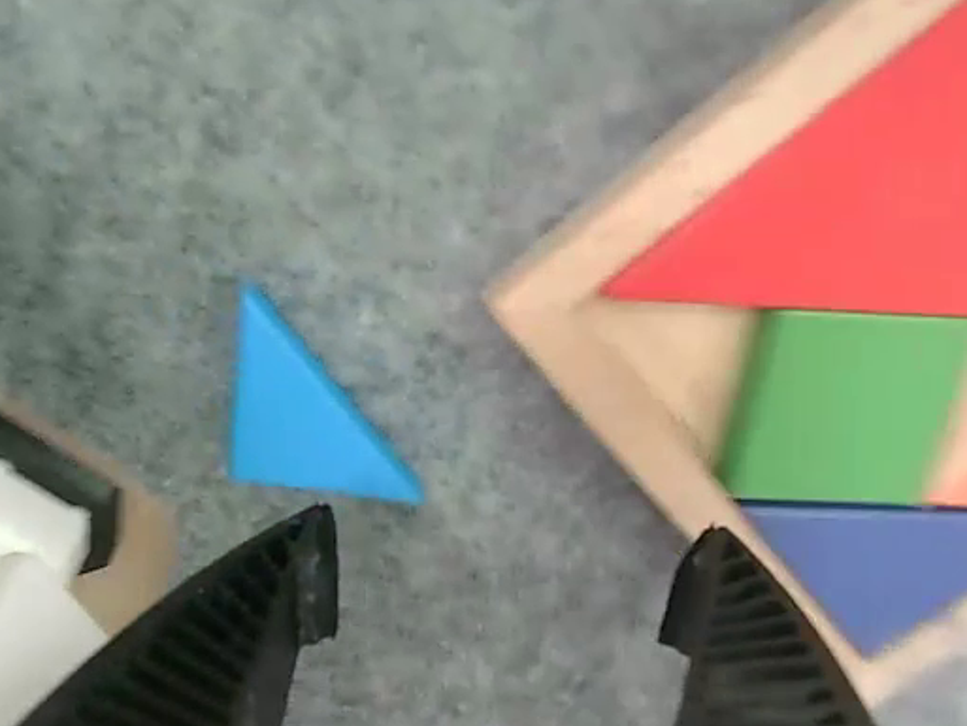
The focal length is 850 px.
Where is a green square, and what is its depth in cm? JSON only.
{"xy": [845, 395], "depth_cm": 14.7}
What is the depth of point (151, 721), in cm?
8.7
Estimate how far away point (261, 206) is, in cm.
13.8
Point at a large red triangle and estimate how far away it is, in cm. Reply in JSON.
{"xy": [858, 219], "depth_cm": 13.2}
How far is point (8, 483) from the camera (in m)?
0.161
